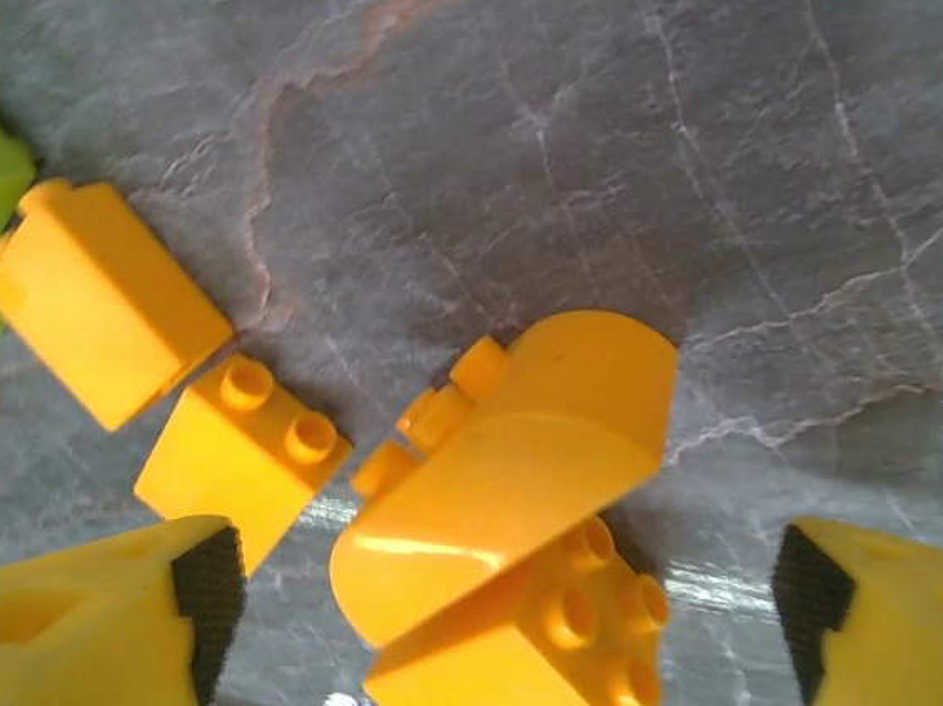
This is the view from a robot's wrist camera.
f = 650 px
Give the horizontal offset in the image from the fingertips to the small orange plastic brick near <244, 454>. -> 5.0 cm left, roughly.
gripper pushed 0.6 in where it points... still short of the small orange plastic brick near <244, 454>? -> Yes.
